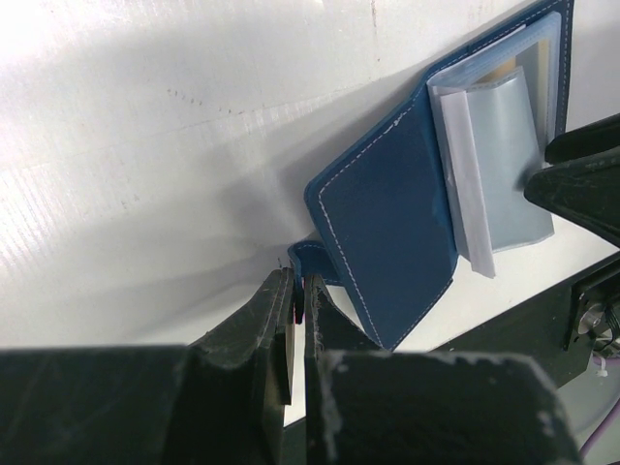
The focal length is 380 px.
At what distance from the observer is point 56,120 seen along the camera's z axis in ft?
0.370

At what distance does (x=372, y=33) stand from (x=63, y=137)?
0.113m

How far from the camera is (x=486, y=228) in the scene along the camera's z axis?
0.174 m

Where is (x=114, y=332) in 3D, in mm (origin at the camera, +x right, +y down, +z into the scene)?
(-78, 38, 147)

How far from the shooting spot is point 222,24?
0.397 feet

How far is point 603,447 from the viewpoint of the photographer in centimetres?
47.8

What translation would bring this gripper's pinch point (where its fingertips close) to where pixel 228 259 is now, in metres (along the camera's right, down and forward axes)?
(-0.031, -0.007, 0.006)

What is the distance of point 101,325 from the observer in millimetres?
144

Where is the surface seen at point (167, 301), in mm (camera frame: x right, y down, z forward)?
(-59, 26, 151)

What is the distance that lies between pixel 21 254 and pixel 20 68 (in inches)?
2.27

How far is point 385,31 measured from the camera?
0.145 metres

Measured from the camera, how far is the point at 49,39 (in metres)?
0.105

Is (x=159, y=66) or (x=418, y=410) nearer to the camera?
(x=418, y=410)

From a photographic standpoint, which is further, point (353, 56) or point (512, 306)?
point (512, 306)

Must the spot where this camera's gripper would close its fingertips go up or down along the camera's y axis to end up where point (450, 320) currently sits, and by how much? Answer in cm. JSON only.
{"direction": "down", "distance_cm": 3.7}

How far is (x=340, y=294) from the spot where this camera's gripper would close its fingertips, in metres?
0.038

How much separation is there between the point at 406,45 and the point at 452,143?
0.145 feet

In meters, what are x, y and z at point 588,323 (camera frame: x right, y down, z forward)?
(0.232, 0.073, 0.317)

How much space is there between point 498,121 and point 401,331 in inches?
4.10

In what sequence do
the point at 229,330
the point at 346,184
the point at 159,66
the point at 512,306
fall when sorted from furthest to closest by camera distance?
the point at 512,306 → the point at 346,184 → the point at 159,66 → the point at 229,330

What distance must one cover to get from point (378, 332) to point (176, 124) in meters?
0.122

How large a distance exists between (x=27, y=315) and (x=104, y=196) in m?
0.051

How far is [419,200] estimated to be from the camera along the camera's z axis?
0.550 ft

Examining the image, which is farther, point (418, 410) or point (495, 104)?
point (495, 104)

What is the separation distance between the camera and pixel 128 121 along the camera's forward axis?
4.75 inches

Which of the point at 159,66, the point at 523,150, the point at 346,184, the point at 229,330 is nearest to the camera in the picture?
the point at 229,330

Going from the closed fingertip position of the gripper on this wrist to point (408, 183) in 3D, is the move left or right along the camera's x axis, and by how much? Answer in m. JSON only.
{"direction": "right", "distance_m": 0.044}
